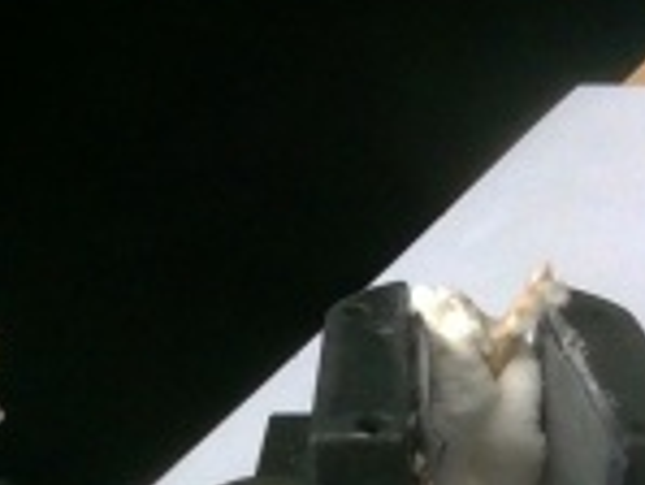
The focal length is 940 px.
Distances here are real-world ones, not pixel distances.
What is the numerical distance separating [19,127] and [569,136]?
0.65 m

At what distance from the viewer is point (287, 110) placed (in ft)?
3.63

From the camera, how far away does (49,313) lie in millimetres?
1038

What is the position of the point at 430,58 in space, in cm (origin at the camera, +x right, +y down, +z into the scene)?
(13.5, -22.4, 116.9)

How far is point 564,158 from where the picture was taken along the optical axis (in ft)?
1.75

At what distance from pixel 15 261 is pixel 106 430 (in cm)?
21.8

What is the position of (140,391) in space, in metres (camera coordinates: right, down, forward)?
(-0.207, 0.173, 1.088)

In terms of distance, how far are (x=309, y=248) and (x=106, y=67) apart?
0.31 m

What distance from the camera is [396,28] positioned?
1146 mm

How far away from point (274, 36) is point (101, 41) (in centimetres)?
19.1

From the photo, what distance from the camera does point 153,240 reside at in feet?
3.51

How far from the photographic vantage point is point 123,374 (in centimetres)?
107.8

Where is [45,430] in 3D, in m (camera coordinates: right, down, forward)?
(-0.307, 0.211, 1.055)

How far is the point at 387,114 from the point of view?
1.16m

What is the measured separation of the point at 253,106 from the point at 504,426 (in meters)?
1.01

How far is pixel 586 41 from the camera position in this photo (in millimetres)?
1254

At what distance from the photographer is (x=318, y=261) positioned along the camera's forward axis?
114.7 centimetres
